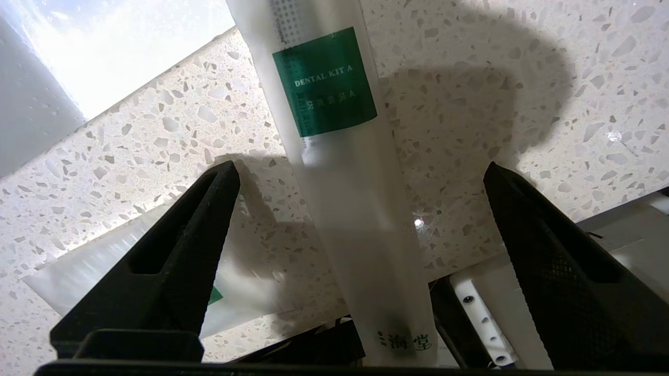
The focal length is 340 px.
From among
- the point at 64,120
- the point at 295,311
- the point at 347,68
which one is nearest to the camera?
the point at 347,68

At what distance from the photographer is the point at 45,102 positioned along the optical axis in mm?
120

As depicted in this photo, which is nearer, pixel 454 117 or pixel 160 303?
pixel 160 303

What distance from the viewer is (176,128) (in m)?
0.126

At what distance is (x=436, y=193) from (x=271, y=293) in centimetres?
8.6

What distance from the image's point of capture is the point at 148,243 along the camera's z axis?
0.087 meters

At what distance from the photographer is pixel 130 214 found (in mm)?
140

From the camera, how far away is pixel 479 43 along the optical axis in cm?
11.0

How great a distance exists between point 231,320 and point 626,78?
18.4 centimetres

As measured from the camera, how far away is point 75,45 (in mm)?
111

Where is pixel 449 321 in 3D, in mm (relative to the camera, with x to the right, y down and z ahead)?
(116, 132, 346)

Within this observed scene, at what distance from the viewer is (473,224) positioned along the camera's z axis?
0.139m

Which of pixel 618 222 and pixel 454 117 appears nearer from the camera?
pixel 454 117

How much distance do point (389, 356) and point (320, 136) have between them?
0.113 metres

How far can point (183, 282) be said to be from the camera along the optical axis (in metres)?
0.086

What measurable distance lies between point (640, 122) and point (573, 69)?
0.110 ft

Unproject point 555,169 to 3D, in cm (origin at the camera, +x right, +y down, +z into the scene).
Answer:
(8.4, -0.9, 12.8)

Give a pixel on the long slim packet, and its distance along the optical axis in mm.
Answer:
(339,172), 121 mm
